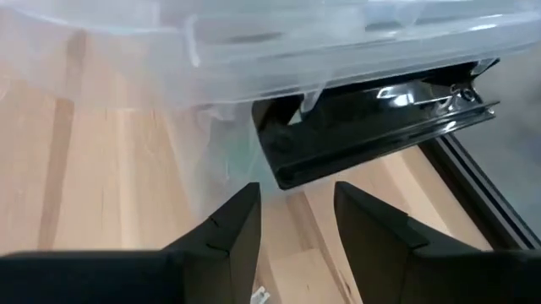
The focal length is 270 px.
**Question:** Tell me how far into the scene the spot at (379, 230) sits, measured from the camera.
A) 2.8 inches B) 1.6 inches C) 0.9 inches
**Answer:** A) 2.8 inches

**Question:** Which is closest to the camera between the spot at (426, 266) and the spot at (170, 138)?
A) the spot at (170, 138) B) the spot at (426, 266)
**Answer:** B) the spot at (426, 266)

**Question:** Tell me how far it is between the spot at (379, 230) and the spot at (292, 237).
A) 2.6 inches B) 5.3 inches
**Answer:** B) 5.3 inches

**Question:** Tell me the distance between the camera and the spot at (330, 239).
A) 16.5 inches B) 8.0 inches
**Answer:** B) 8.0 inches

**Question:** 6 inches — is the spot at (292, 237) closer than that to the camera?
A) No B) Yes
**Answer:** A) No

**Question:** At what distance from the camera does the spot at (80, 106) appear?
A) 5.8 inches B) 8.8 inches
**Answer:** B) 8.8 inches

